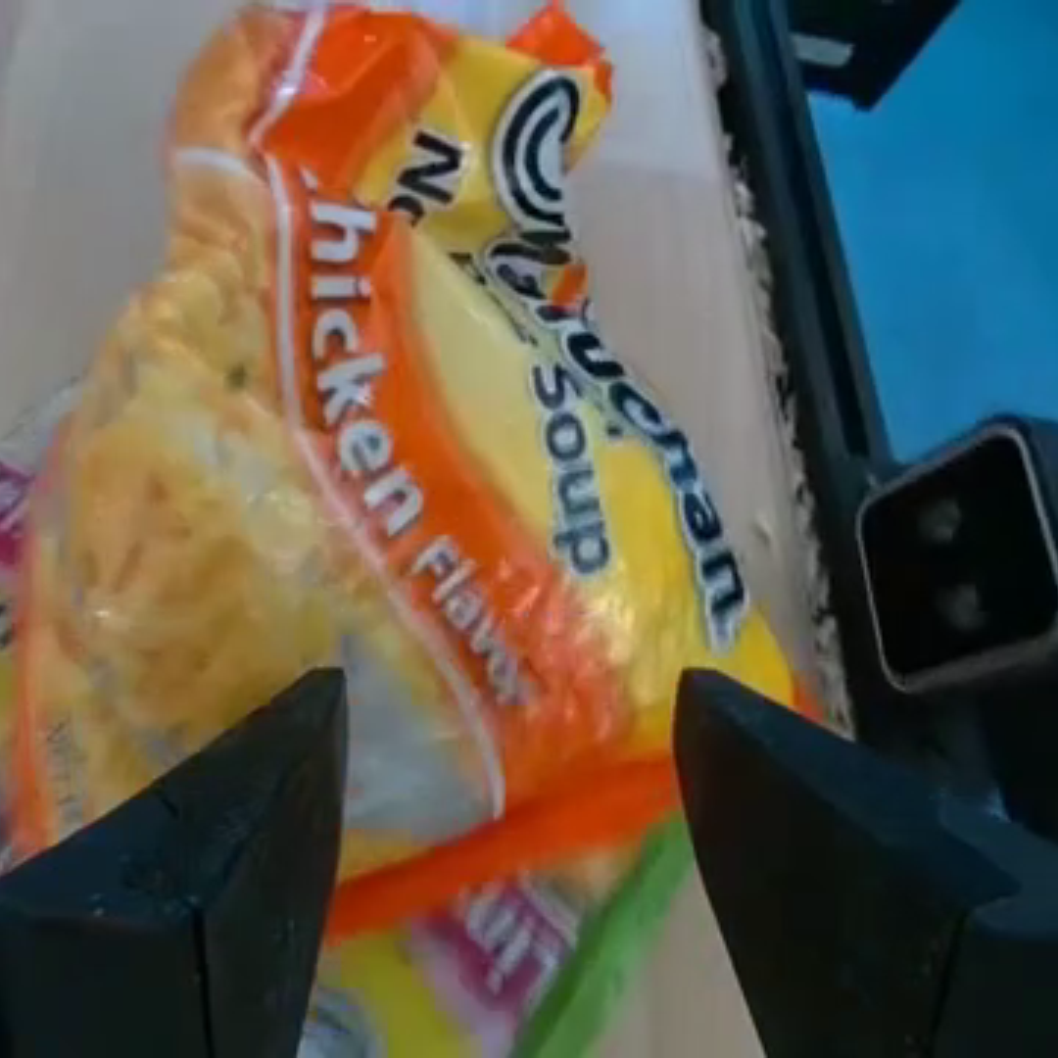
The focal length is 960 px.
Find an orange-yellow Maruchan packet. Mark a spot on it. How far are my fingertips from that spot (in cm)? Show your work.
Where the fingertips would meet: at (508, 705), depth ≈ 11.0 cm
Orange-yellow Maruchan packet: at (374, 486), depth ≈ 10.9 cm
Forward = object depth − fingertip depth = 10.9 − 11.0 = -0.1 cm
Right of the fingertips ≈ -1.5 cm
Down from the fingertips ≈ -2.5 cm
Total distance = √(forward² + right² + down²) = √((-0.1)² + (-1.5)² + (-2.5)²) = 2.9 cm
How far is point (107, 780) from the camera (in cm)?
10.5
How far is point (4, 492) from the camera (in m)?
0.145
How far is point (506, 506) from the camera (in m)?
0.117
